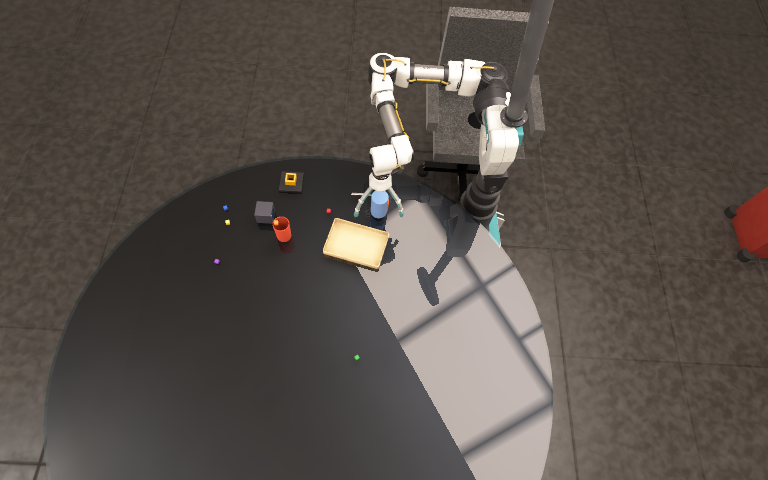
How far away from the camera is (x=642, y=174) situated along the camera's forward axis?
3.101 meters

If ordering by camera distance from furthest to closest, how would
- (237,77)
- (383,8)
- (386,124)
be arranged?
(383,8) > (237,77) > (386,124)

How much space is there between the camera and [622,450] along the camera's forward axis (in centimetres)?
240.3

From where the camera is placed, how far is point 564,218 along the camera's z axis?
293.5cm

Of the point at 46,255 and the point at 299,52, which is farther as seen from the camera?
the point at 299,52

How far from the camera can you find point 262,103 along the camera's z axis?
3.175 meters

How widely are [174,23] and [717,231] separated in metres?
3.642

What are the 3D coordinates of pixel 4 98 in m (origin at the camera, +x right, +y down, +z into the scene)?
(-2.286, -0.853, 3.083)

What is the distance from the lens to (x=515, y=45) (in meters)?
2.366

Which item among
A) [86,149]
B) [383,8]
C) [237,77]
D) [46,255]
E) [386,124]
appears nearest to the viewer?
[386,124]

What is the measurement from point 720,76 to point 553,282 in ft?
6.777

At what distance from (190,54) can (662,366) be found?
3.319 meters

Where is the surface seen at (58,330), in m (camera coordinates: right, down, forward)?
(-1.590, 0.442, 2.500)

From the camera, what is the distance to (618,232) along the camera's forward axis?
2.915m

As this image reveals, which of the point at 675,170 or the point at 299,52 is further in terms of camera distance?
the point at 299,52

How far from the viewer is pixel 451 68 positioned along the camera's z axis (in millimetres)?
1789

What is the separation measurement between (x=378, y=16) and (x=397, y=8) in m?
0.160

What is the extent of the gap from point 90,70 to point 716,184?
3.926 m

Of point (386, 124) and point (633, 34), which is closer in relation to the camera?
point (386, 124)

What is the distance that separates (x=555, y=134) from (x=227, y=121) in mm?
2023

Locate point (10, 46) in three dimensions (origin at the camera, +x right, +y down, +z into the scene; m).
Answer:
(-2.381, -1.233, 3.262)

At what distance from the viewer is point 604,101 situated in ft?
10.950

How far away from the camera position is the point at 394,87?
10.795 feet
